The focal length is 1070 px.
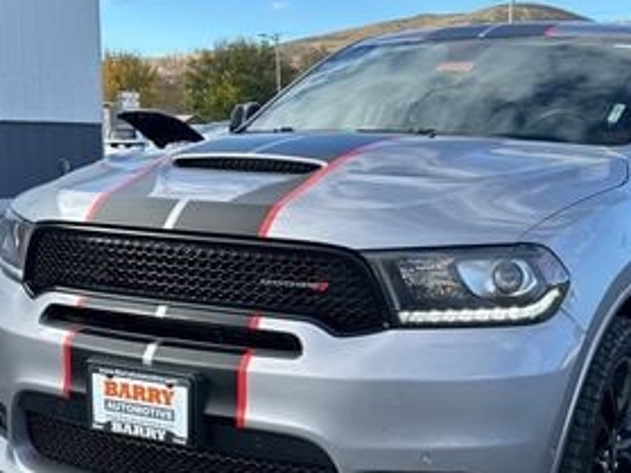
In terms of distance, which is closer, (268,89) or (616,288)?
(616,288)

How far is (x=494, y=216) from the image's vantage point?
9.04 feet

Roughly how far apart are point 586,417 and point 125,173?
156 centimetres

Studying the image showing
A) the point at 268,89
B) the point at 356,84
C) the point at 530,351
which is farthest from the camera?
the point at 268,89

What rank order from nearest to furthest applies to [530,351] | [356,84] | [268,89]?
1. [530,351]
2. [356,84]
3. [268,89]

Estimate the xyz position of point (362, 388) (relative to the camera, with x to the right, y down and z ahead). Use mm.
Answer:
(115, 365, 2562)

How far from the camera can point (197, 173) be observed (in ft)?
10.5

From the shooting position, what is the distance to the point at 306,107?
14.8 feet

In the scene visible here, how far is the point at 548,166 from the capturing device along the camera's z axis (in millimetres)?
3157

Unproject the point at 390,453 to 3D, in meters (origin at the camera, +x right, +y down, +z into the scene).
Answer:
(0.18, 0.53, 2.57)

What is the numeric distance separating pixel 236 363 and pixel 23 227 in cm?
98

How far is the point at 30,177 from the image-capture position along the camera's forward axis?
1531cm

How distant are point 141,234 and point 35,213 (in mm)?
479

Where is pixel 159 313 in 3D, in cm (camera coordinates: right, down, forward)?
(-41, 20, 285)

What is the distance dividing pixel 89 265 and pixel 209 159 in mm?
494

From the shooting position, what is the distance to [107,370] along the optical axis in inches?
113

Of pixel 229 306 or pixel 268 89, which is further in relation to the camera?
pixel 268 89

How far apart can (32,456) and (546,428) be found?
1.52 metres

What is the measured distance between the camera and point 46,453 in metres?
3.17

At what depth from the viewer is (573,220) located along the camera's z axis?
289 cm

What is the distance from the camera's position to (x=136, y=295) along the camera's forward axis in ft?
9.66

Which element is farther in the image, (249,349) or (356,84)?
(356,84)

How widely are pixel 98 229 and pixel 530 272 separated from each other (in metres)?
1.20
